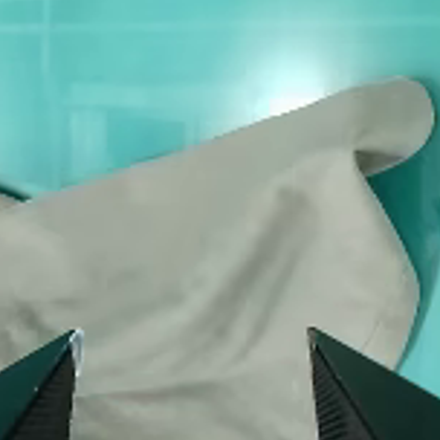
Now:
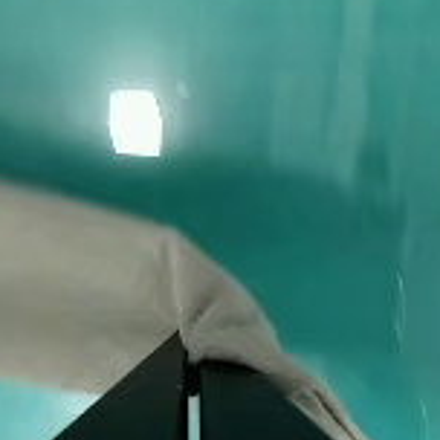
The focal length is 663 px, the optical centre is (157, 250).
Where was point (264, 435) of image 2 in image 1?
on the gripper
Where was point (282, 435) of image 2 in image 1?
on the gripper
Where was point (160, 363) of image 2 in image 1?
on the gripper
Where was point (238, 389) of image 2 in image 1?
on the gripper
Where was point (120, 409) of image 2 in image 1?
on the gripper
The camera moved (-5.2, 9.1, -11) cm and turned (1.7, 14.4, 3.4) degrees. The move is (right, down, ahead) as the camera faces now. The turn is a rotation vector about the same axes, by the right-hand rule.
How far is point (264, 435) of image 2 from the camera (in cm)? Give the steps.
In image 1: it moves with the camera, so can't triangulate
Depth ≈ 11.9 cm
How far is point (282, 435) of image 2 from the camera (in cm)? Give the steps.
In image 1: it moves with the camera, so can't triangulate
Depth ≈ 11.4 cm
